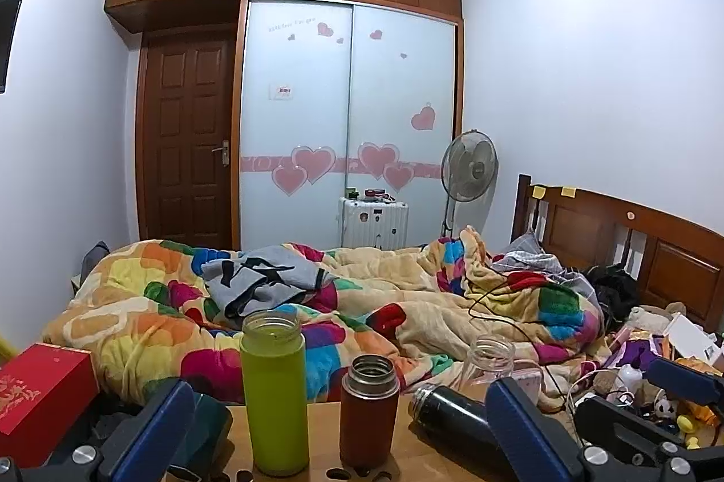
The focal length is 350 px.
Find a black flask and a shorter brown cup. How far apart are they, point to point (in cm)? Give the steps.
Black flask: pixel (460, 428), depth ≈ 36.6 cm
Shorter brown cup: pixel (369, 412), depth ≈ 33.0 cm
Offset across the image ≈ 11.8 cm
Depth offset = 36.6 - 33.0 = 3.6 cm
Total distance = √(offset across the image² + depth offset²) = √(11.8² + 3.6²) = 12.3 cm
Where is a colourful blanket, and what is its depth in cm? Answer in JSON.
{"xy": [340, 299], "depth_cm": 93.4}
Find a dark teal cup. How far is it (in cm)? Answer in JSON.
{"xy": [203, 440], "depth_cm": 32.1}
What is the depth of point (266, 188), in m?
2.202
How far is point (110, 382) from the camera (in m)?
0.550
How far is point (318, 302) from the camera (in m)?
0.921
